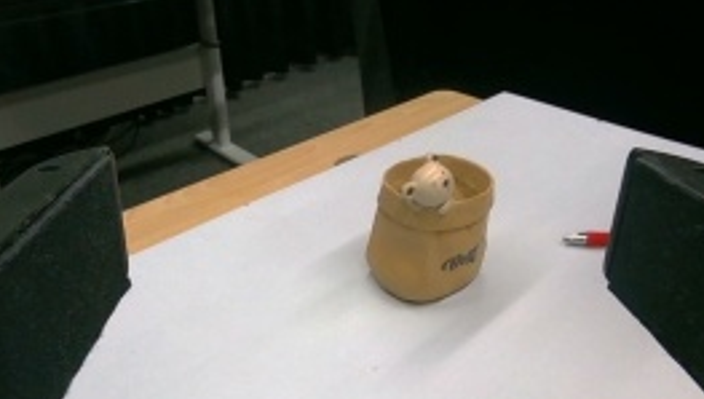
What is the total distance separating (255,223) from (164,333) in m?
0.139

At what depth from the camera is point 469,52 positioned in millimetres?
1444

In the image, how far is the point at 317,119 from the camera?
2.337 metres

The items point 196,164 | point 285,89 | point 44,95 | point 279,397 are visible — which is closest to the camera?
point 279,397

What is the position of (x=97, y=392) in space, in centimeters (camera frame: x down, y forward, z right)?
(11.4, 33.5, -15.1)

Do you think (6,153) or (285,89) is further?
(285,89)

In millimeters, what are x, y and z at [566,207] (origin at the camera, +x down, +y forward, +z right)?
(7, 510, 184)

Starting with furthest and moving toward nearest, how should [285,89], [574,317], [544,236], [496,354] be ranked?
[285,89] → [544,236] → [574,317] → [496,354]

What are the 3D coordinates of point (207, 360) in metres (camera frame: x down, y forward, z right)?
(0.100, 0.359, -0.091)

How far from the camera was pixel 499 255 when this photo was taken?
451mm

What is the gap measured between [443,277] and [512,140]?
28.6 centimetres

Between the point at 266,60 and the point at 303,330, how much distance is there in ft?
7.918

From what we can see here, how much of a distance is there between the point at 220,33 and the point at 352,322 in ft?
7.427

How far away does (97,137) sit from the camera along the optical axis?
2188 millimetres

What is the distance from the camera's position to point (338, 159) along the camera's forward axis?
0.634 meters

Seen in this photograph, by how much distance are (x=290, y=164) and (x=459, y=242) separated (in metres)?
0.284

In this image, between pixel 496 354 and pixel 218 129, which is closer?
pixel 496 354

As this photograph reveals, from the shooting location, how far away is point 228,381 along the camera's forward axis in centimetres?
34.5

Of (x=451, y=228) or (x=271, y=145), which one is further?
(x=271, y=145)

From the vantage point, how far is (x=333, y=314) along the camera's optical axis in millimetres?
396

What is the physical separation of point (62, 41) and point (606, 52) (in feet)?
5.652

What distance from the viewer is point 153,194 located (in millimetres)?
1831

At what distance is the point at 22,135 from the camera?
1632 millimetres
